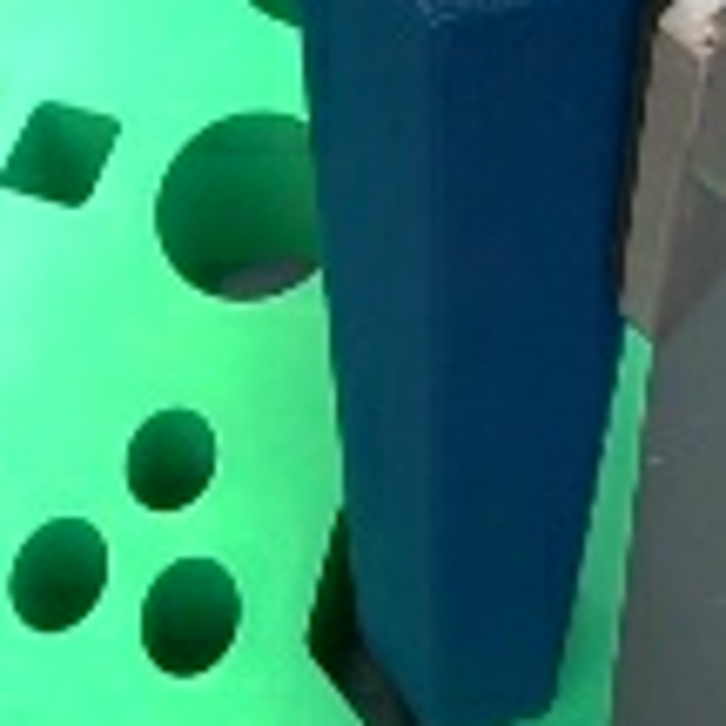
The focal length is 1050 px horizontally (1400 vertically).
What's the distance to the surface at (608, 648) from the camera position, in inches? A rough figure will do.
9in
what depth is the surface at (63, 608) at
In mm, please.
271mm
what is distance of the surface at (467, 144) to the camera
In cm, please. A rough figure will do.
12cm
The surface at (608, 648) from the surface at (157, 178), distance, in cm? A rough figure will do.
16cm
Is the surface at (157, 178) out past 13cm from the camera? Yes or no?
yes
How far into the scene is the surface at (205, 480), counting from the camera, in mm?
282mm
